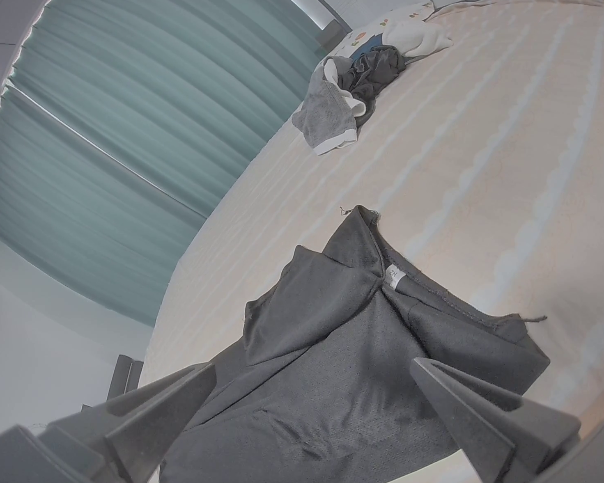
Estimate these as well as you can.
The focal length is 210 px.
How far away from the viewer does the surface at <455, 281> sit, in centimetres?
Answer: 13.3 cm
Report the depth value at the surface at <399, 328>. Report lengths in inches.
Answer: 5.2 in
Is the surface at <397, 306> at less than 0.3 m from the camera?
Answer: yes
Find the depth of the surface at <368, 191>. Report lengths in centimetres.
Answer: 26.6 cm
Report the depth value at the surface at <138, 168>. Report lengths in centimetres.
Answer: 139.2 cm
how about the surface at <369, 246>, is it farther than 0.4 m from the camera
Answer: no
